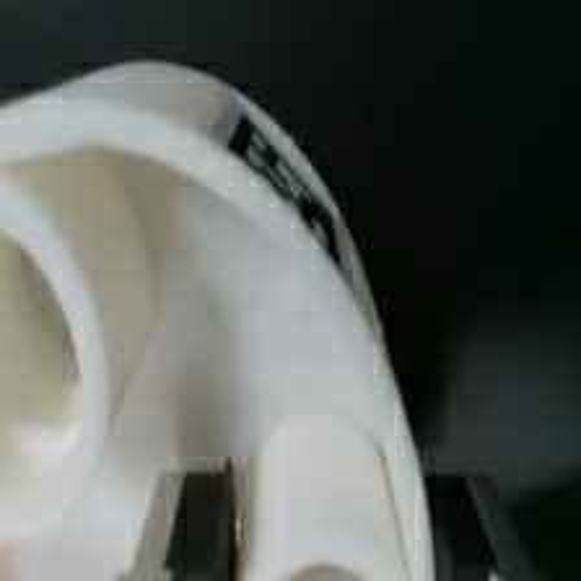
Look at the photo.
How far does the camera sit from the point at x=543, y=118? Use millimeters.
Maybe 77 millimeters.
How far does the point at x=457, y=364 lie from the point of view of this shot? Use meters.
Depth: 0.089 meters.
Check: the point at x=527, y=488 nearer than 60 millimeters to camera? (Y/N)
N
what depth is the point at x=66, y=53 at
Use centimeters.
About 8.1 centimeters from the camera.
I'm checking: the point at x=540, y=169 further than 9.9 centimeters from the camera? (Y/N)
N
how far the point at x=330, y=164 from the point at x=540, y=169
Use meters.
~0.040 meters
